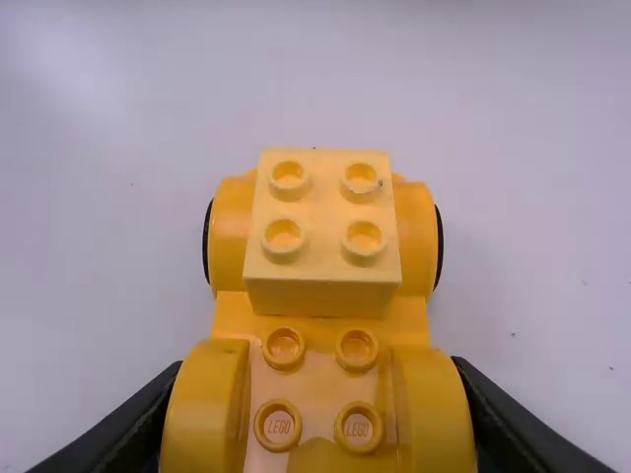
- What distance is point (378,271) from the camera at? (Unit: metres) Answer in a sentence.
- The estimated depth of point (378,271) from the camera is 0.080 metres.
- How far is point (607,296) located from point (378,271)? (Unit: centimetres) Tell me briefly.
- Straight-line distance, point (607,296) to point (378,271): 9.4 centimetres.
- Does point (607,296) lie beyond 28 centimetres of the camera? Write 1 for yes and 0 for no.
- 0
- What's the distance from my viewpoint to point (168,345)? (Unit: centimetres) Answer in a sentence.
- In camera coordinates, point (168,345) has a depth of 11.7 centimetres.
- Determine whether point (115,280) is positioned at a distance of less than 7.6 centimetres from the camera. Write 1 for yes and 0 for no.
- 0
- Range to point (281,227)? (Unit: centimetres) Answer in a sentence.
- The range from the camera to point (281,227) is 8.2 centimetres.
